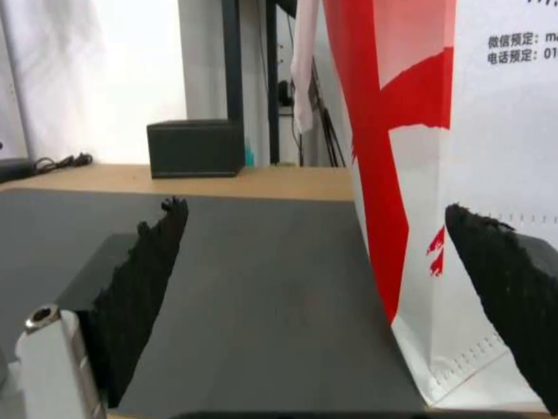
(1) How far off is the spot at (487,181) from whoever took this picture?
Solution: 16.9 cm or so.
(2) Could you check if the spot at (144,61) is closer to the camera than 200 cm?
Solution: yes
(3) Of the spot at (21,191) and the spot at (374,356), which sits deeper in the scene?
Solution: The spot at (21,191), by depth.
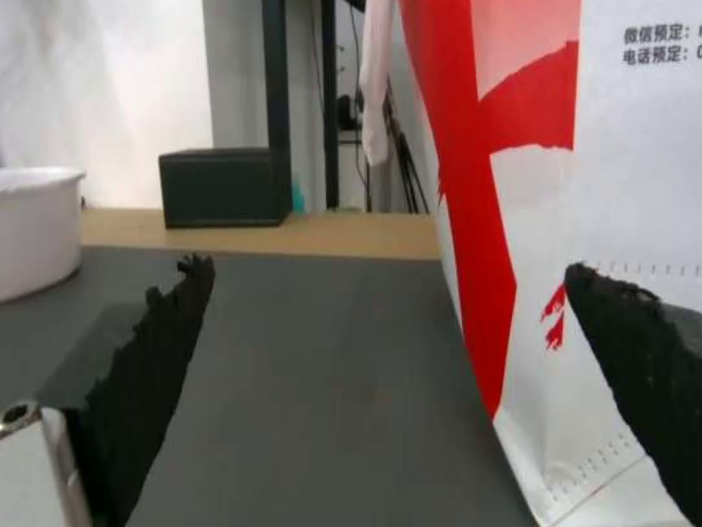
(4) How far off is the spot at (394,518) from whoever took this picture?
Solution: 22.2 cm or so.
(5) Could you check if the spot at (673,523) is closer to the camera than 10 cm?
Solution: no
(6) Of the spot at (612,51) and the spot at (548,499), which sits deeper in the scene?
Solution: The spot at (548,499), by depth.
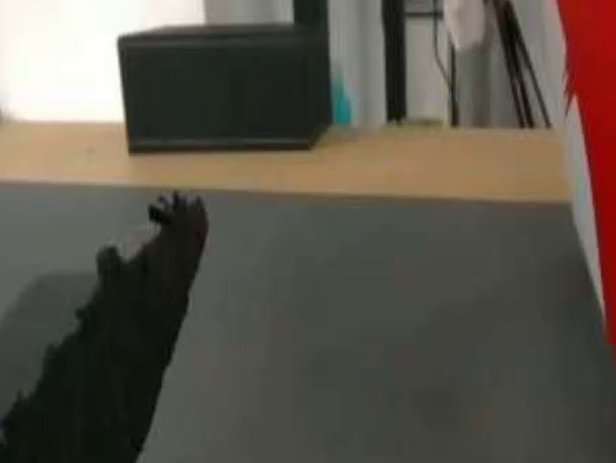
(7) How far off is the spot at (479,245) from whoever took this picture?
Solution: 49.3 cm or so.
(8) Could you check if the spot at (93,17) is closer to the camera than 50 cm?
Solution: no
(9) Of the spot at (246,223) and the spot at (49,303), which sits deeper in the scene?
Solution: The spot at (246,223), by depth.
